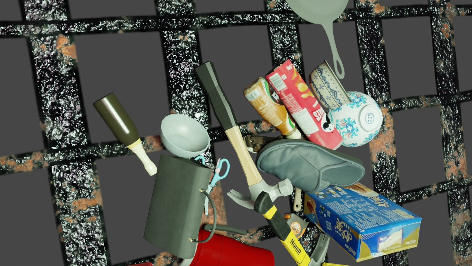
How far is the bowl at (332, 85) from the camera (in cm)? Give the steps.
Edge pixels: (314, 68), (339, 106)
Physical span parallel to the image plane ≈ 10.8 cm
Span in pixels = √((339 - 314)² + (106 - 68)²) = 45 px
Focal length ≈ 340 px
Distance from the camera = focal length · physical span / span in pixels = 340 · 10.8 / 45 = 81.6 cm
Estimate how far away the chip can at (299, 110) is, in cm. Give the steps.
Edge pixels: (276, 66), (334, 149)
Physical span parallel to the image plane ≈ 23.5 cm
Span in pixels = √((334 - 276)² + (149 - 66)²) = 101 px
Distance from the camera = focal length · physical span / span in pixels = 340 · 23.5 / 101 = 79.1 cm
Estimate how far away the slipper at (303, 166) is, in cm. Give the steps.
Edge pixels: (259, 150), (354, 183)
Physical span parallel to the image plane ≈ 22.3 cm
Span in pixels = √((354 - 259)² + (183 - 150)²) = 101 px
Distance from the camera = focal length · physical span / span in pixels = 340 · 22.3 / 101 = 75.1 cm
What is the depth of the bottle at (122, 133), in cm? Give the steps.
Edge pixels: (102, 97), (155, 174)
Physical span parallel to the image plane ≈ 18.7 cm
Span in pixels = √((155 - 102)² + (174 - 97)²) = 93 px
Distance from the camera = focal length · physical span / span in pixels = 340 · 18.7 / 93 = 68.4 cm
